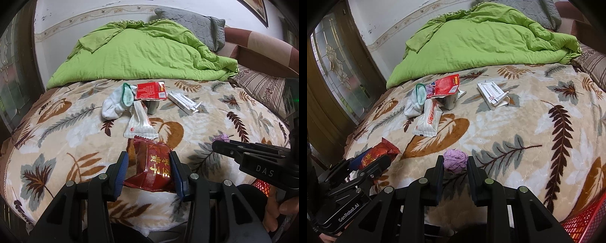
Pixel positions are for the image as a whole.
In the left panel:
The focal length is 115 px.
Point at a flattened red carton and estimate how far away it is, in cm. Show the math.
Pixel: (150, 91)
Edge pixels: (136, 91), (165, 91)
Span in pixels = 165 - 136 = 29 px
True span: about 8.2 cm
Distance = focal length * true span / span in pixels = 115 * 8.2 / 29 = 32.5 cm
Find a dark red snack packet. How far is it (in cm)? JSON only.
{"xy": [152, 166], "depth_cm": 9.2}
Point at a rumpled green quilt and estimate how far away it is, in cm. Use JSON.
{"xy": [142, 52], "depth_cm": 57.2}
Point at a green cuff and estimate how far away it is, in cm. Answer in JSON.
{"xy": [127, 95], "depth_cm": 27.7}
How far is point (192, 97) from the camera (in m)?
0.41
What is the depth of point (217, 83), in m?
0.58
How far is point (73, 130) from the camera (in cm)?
25.3
